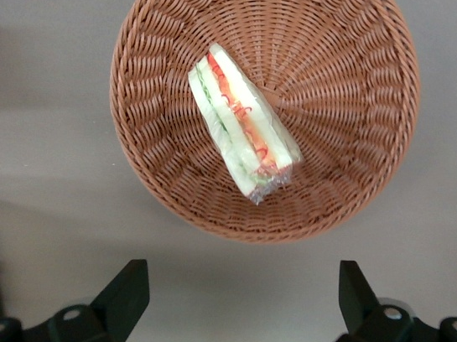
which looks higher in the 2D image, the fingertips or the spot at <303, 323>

the fingertips

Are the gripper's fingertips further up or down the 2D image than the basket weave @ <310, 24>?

down

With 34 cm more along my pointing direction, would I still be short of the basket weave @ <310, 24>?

nope

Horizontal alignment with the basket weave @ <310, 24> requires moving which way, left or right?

right

